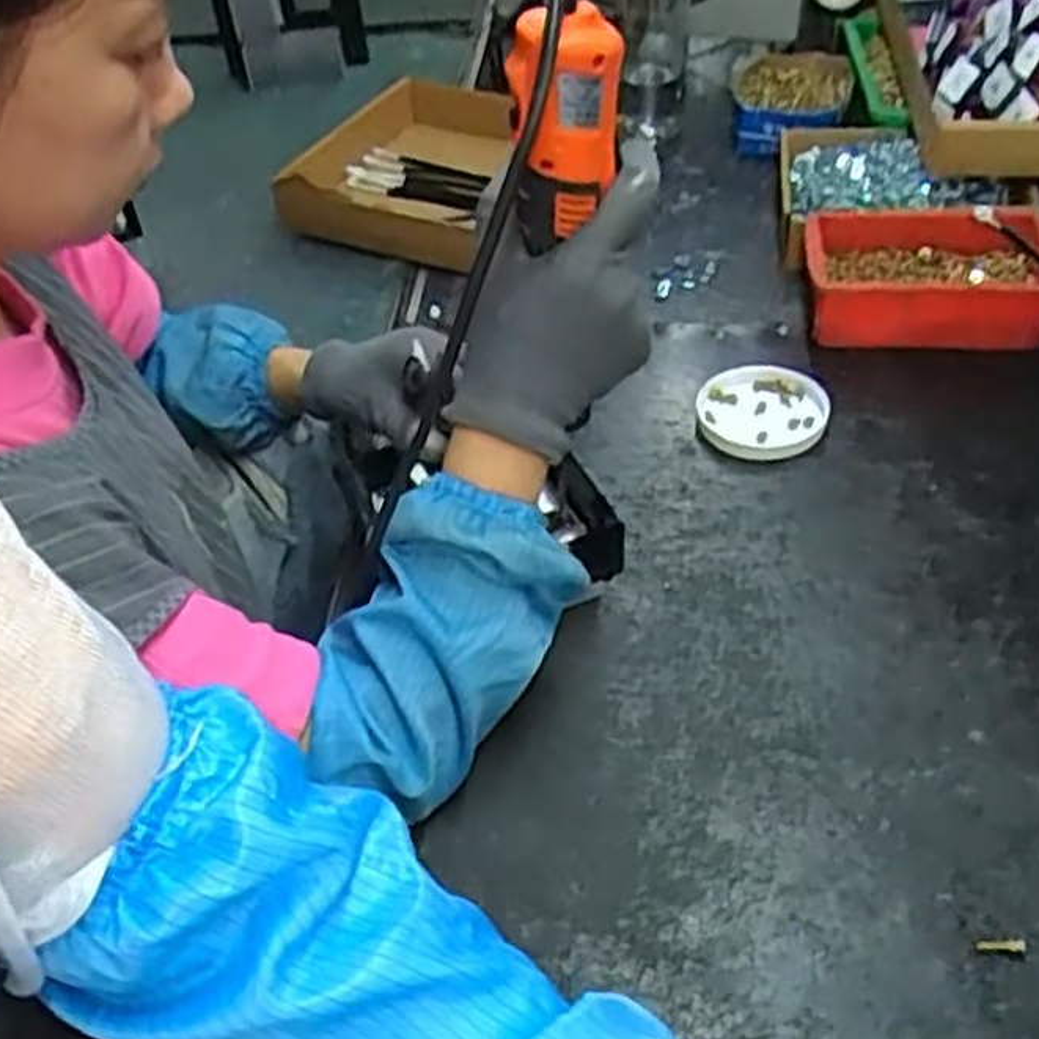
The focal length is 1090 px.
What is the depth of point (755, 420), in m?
0.84
